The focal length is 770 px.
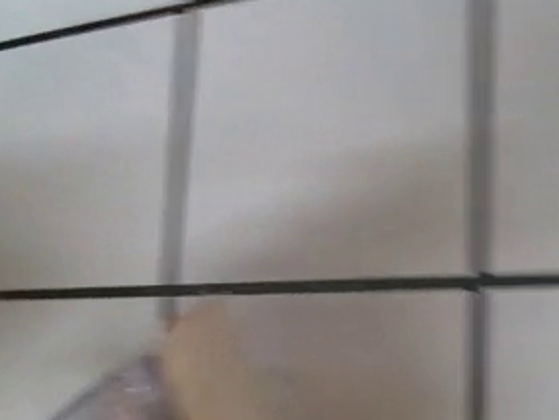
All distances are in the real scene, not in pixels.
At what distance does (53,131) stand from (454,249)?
0.512 ft

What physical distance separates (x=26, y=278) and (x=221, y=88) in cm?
9.8

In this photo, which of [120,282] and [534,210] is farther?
[120,282]

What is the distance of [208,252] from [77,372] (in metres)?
0.063

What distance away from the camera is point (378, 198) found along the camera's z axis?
0.228 meters

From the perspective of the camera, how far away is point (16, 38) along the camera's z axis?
12.21 inches

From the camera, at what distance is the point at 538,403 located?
0.637ft

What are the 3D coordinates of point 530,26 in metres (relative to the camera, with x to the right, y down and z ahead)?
(0.070, -0.051, 0.222)

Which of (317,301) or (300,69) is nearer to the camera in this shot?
(317,301)

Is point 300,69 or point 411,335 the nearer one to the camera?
point 411,335

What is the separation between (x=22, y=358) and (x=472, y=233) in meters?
0.161

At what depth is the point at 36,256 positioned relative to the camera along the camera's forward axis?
278 millimetres

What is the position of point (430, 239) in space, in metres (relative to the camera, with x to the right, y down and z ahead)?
(0.043, 0.009, 0.218)

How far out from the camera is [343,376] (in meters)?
0.218

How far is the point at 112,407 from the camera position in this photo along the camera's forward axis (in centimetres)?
17.6

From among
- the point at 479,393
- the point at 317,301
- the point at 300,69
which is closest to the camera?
the point at 479,393

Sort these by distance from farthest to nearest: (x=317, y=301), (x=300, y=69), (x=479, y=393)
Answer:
(x=300, y=69)
(x=317, y=301)
(x=479, y=393)

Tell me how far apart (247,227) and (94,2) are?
0.371ft

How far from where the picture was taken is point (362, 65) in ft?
0.793

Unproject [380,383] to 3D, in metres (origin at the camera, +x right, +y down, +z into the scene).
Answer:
(0.028, 0.049, 0.213)

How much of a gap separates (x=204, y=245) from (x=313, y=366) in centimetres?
5.5

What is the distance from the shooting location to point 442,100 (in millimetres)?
228

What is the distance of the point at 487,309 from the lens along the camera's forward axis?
20.6cm
